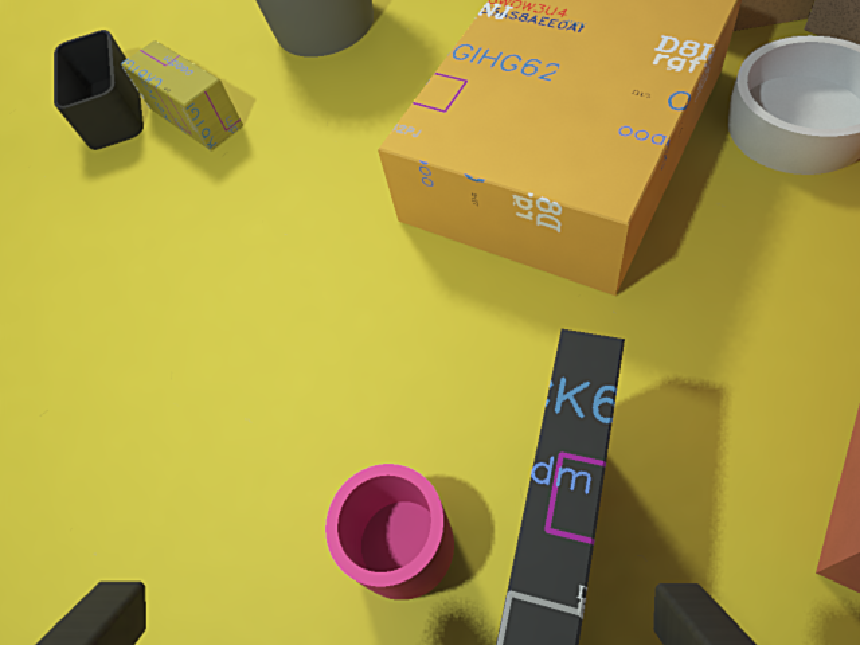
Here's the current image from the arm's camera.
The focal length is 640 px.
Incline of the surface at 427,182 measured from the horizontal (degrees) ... 90
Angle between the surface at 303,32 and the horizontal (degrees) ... 83
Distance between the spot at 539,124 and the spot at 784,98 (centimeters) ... 14.6
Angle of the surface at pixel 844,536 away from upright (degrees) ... 0
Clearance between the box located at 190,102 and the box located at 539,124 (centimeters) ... 12.9
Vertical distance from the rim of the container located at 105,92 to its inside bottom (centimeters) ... 3.1
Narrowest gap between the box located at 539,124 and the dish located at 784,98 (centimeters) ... 1.1
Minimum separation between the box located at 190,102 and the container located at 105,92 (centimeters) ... 0.5
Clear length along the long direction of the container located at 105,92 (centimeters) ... 6.5
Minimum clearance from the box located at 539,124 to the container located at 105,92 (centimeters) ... 19.2
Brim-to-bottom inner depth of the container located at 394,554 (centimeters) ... 3.3
